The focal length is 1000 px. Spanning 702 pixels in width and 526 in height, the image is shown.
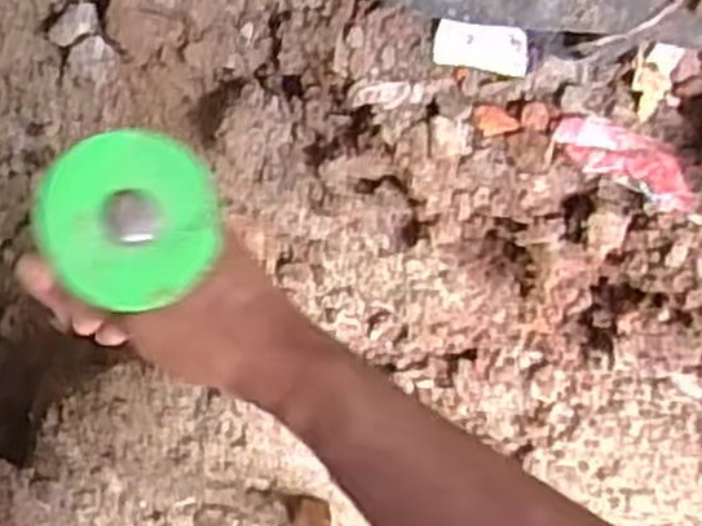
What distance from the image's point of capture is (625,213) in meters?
0.616

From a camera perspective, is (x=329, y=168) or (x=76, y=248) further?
(x=329, y=168)

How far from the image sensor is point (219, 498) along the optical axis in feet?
2.287

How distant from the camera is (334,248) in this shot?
684mm

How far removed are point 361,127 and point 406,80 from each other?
1.45 inches

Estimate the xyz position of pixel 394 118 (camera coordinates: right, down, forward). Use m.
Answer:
(0.023, -0.084, 0.579)

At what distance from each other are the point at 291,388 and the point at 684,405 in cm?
41.2

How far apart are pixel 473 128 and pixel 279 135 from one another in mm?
114

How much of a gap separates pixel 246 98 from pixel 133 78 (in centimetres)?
8.1

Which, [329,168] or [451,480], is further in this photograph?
[329,168]

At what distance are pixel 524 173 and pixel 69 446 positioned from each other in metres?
0.343

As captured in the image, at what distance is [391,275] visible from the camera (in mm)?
694

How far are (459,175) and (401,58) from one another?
0.077 metres

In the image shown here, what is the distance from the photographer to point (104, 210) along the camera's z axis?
403 millimetres

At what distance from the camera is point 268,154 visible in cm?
62.1

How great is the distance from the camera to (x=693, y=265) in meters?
0.623

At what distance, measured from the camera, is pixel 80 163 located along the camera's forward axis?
0.402 meters

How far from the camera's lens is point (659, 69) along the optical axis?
0.604m

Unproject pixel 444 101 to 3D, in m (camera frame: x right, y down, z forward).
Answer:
(0.051, -0.093, 0.580)

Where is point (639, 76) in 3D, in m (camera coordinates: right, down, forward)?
(0.160, -0.108, 0.601)
